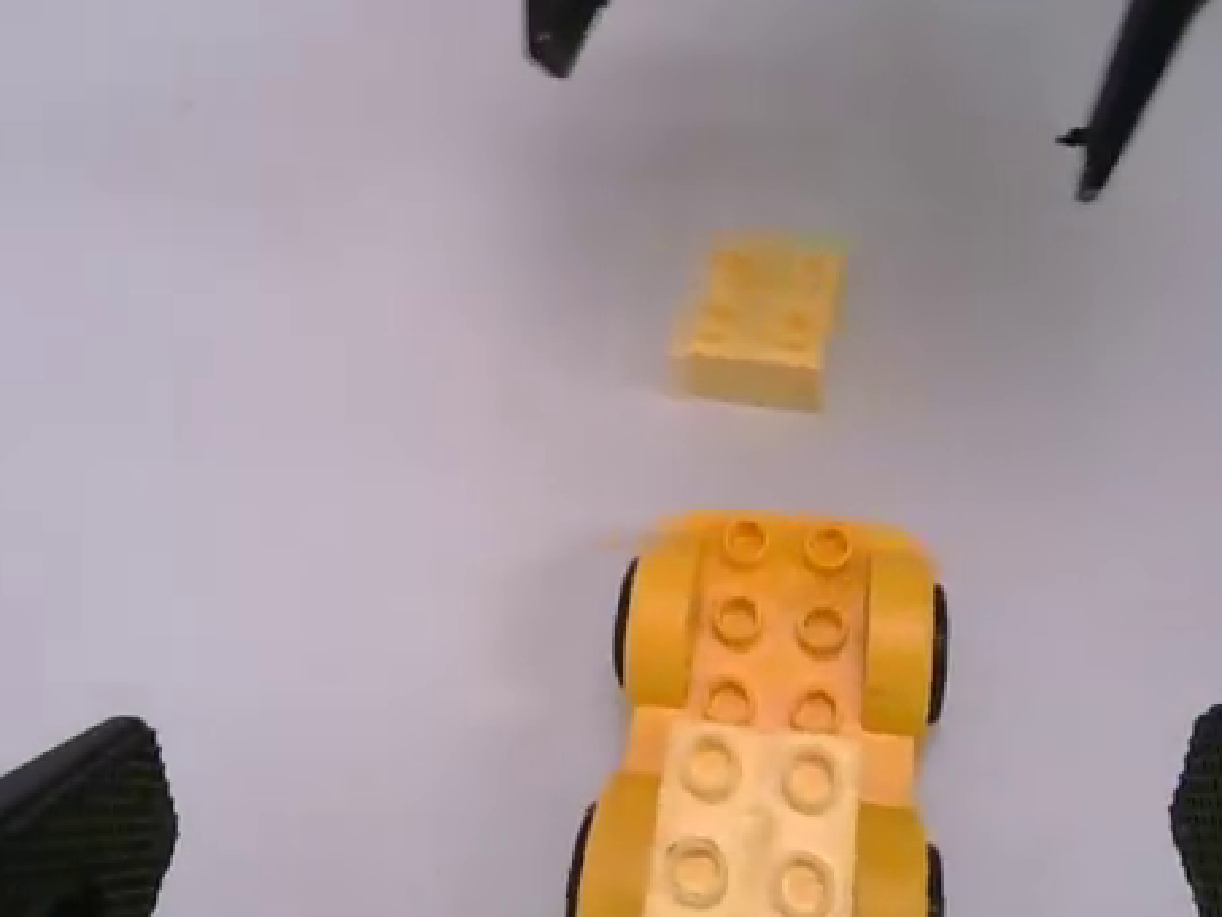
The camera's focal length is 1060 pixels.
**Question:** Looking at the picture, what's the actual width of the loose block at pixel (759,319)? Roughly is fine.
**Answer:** About 3 centimetres, judging by the image.

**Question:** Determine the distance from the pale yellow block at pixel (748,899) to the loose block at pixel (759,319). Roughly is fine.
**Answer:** I'd say 13 centimetres.

